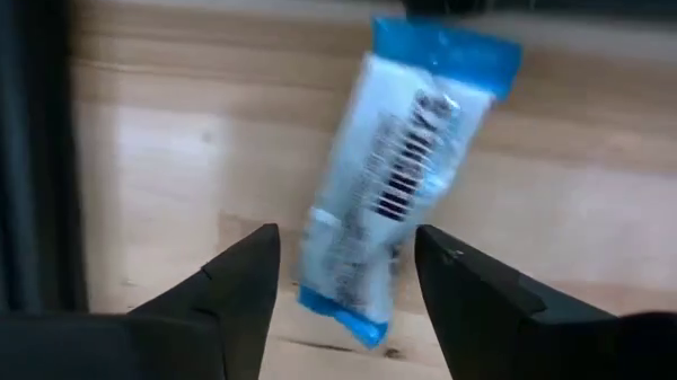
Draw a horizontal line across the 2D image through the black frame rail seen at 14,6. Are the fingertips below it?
yes
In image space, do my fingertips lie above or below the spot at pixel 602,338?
above
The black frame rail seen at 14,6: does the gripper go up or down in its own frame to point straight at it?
up
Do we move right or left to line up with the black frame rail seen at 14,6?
left
